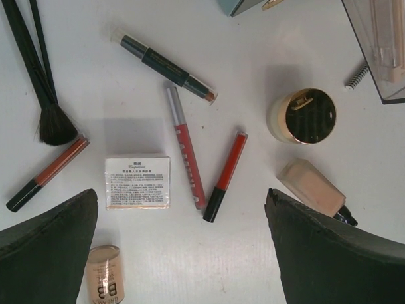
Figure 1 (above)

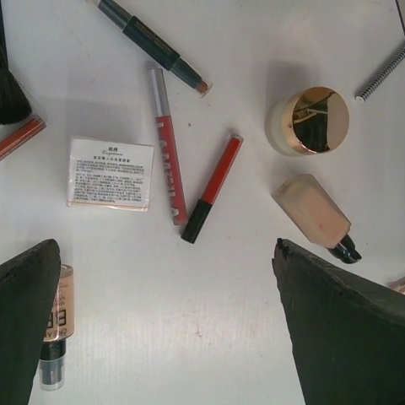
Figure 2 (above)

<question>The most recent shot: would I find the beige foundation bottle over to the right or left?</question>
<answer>Right.</answer>
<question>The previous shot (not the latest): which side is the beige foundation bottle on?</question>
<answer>Left.</answer>
